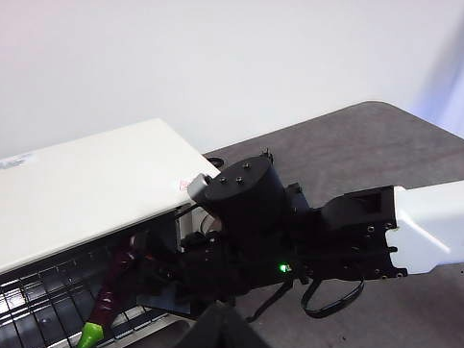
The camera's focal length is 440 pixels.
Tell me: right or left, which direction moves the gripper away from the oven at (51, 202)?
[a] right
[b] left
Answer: [a] right
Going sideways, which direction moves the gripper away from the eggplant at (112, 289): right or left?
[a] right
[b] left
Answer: [a] right
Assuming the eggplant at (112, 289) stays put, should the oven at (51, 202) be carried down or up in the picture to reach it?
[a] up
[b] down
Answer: [b] down
